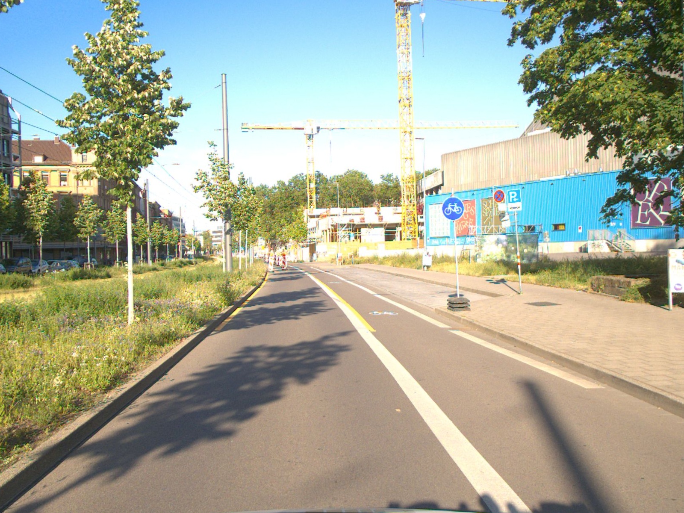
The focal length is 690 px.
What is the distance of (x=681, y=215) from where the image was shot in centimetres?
1676

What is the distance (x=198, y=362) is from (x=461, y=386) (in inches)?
151

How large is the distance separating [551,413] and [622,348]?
12.9ft

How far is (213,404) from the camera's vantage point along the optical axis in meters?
7.01

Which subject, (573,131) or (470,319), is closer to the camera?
(470,319)

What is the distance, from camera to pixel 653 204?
19163 mm

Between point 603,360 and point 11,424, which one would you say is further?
point 603,360

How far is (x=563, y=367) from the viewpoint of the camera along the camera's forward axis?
9550 millimetres

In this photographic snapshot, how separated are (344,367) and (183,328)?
422cm

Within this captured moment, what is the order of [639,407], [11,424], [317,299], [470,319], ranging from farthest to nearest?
[317,299] > [470,319] > [639,407] > [11,424]

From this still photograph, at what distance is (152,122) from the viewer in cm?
1312

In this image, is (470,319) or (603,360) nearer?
(603,360)

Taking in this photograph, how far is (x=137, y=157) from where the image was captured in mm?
13127

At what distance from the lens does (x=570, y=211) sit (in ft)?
246

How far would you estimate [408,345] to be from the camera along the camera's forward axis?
38.0 ft

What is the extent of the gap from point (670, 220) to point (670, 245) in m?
2.03

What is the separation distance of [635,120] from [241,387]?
12557 millimetres

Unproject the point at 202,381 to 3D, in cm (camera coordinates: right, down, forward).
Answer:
(-165, 142, 816)

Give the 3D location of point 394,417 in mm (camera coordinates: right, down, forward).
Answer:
(498, 1451, 6557)

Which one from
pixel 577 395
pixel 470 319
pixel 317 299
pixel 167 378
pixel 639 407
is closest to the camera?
pixel 639 407

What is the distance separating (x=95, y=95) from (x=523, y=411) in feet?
35.2

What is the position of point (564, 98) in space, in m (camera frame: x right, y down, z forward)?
(6.32, -4.27, 19.75)

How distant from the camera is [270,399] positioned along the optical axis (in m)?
7.29
